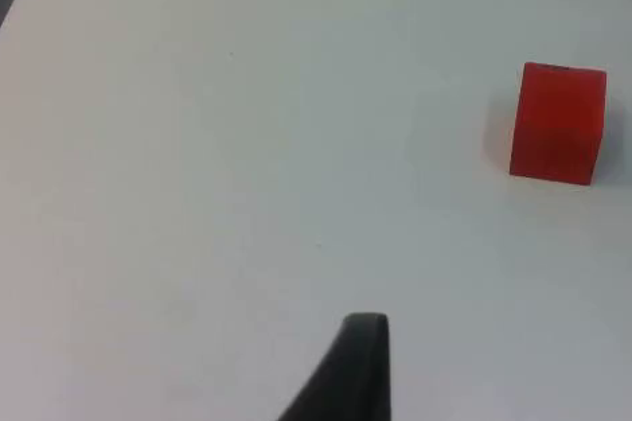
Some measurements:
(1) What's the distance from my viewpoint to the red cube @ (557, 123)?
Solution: 459 mm
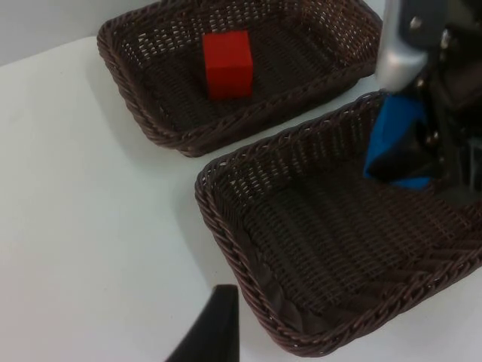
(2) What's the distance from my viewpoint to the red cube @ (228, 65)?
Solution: 482 mm
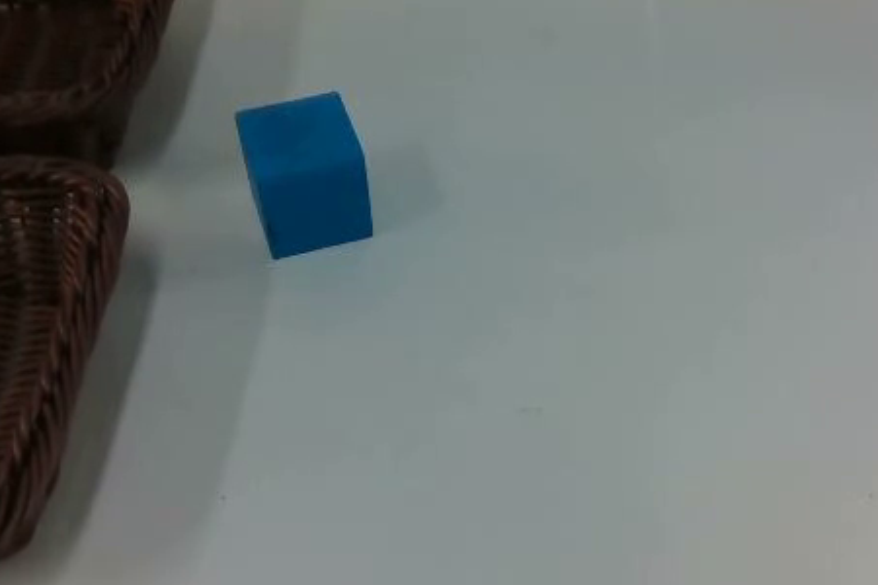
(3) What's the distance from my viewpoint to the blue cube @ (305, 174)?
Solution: 514 mm
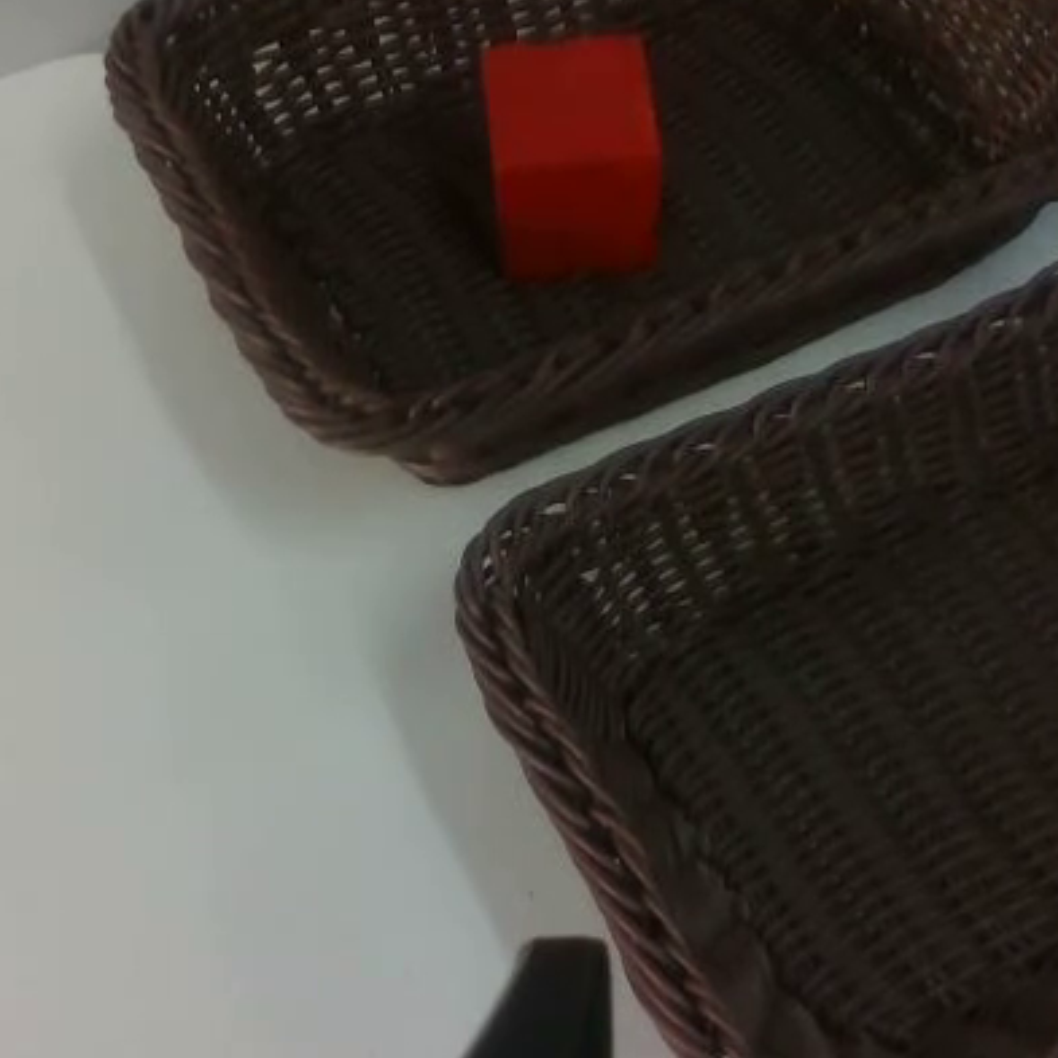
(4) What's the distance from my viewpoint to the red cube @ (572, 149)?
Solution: 483 mm
